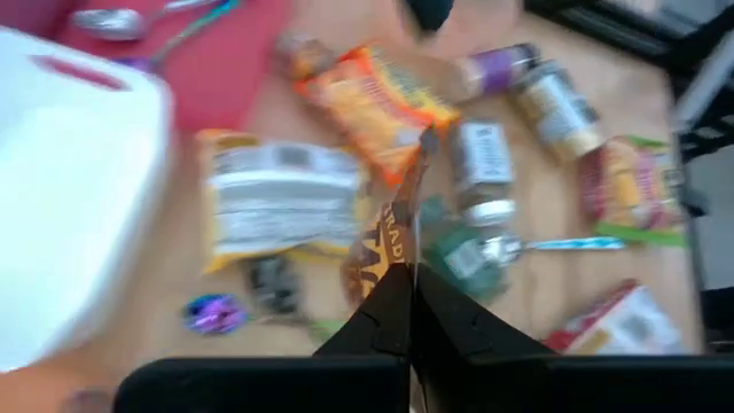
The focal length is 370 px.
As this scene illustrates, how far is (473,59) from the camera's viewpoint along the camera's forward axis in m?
0.40

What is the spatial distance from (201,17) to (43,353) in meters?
0.32

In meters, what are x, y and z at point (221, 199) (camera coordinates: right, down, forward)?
(-0.114, -0.009, 0.285)

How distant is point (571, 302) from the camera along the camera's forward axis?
38.7cm

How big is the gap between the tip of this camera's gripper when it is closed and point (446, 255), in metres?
0.22

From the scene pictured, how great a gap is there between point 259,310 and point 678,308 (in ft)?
1.52

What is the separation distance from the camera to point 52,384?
253 millimetres

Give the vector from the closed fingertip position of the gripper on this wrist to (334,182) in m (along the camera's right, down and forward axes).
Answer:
(-0.040, -0.042, 0.201)

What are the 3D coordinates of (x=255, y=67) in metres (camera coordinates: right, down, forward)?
(-0.115, -0.144, 0.371)

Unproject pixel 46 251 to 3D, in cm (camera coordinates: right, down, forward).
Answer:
(-24.1, 3.1, 27.4)

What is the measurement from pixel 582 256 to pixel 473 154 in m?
0.18

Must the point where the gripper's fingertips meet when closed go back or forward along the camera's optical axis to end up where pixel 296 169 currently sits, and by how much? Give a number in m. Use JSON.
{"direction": "forward", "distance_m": 0.189}

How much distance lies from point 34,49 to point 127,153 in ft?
0.29

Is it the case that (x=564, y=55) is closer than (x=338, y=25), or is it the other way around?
(x=338, y=25)

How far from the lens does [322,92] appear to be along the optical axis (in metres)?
0.35

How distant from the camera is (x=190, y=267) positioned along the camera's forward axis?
0.984 feet

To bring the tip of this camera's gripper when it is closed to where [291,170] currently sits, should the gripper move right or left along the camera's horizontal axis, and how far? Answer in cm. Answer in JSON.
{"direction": "left", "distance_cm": 7.3}

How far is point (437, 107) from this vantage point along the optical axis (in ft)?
1.24

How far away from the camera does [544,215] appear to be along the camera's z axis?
413 mm

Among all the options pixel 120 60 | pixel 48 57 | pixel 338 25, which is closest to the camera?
pixel 48 57

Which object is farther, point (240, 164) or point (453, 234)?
point (453, 234)

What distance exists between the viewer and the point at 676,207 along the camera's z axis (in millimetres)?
417

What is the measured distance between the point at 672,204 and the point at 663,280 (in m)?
0.09

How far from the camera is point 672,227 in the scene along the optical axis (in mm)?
419

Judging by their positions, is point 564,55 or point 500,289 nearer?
point 500,289

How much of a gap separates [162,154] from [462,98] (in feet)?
0.99

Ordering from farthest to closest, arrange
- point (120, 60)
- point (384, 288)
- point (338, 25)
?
point (338, 25)
point (120, 60)
point (384, 288)
